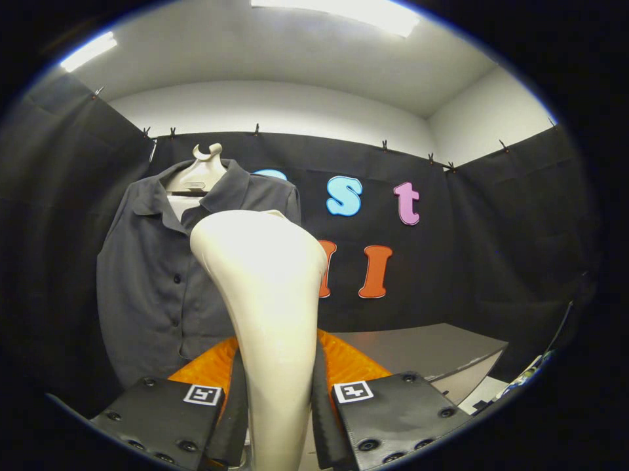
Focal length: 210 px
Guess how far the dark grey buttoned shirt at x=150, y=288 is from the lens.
The dark grey buttoned shirt at x=150, y=288 is at a depth of 0.300 meters.
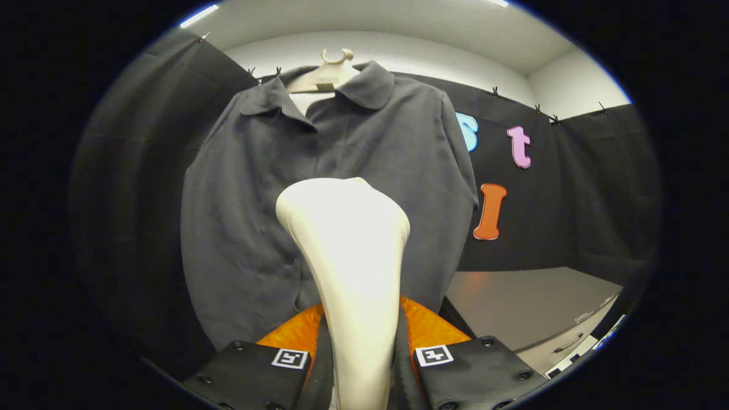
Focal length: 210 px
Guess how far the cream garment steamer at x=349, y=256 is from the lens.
The cream garment steamer at x=349, y=256 is at a depth of 0.109 meters.
